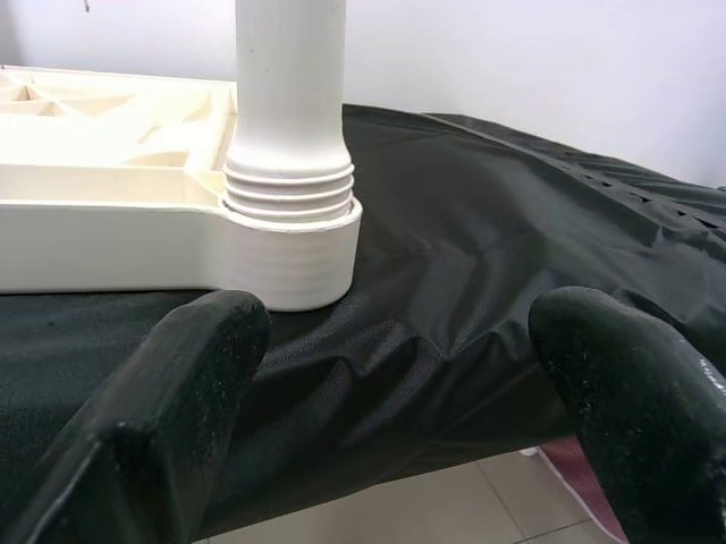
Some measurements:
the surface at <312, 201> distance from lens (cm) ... 16
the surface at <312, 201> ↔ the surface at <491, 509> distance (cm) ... 87
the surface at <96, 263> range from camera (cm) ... 17
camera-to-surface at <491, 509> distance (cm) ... 84
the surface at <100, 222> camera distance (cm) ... 16
